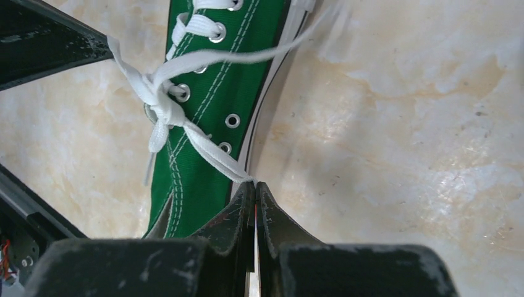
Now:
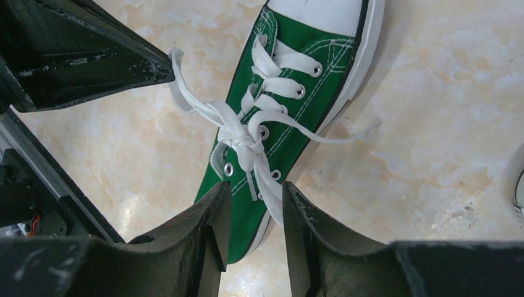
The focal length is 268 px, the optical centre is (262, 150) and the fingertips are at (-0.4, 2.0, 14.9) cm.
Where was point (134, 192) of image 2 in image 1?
[99, 190]
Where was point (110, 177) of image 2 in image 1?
[73, 181]
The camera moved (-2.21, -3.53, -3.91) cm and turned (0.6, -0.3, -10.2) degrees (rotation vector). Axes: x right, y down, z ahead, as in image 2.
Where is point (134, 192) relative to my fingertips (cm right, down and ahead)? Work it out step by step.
Match in image 1: (99, 190)
Lens distortion: small
With the camera's turn undone = (99, 190) rotated by (-0.6, 0.3, 10.2) degrees = (96, 163)
Disparity in x = 96 − 134 = -38 px
Pixels from centre = 96 − 262 = -166 px
Depth = (focal length × move right − pixels from centre × move ahead) ÷ disparity = (268 × (-2.21) − (-166) × (-3.91)) ÷ (-38) = (-592.28 − 649.06) ÷ (-38) = -1241.34 ÷ (-38) = 32.7 cm
Right of the camera = (x − centre x) × depth ÷ focal length = (134 − 262) × 32.7 ÷ 268 = -15.6 cm
Down from the camera = (y − centre y) × depth ÷ focal length = (192 − 150) × 32.7 ÷ 268 = 5.1 cm
From the fingertips = (right, down, depth) − fingertips = (-15.6, 5.1, 32.7) − (-0.4, 2.0, 14.9) = (-15.2, 3.1, 17.8) cm
Would closing now pinch that exact spot? no
